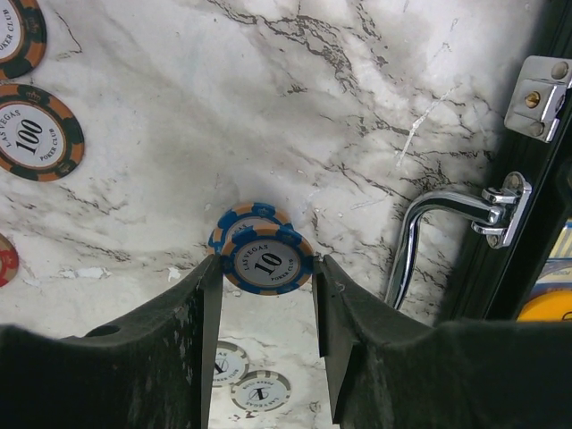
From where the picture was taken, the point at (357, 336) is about 2.6 in away.
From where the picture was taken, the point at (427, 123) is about 6.2 in away.
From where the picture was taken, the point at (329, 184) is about 6.6 in away.
